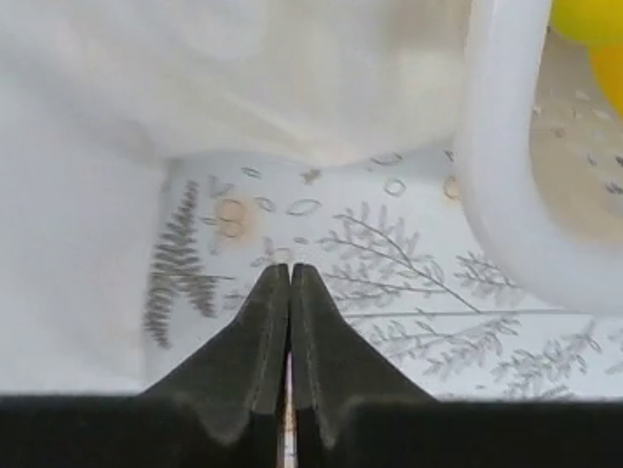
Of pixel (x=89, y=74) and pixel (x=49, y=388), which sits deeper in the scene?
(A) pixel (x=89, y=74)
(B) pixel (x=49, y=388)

B

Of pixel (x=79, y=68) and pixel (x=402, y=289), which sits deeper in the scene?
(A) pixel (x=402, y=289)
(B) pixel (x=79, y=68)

A

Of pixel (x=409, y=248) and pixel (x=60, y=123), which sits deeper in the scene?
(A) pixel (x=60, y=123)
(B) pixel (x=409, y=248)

B

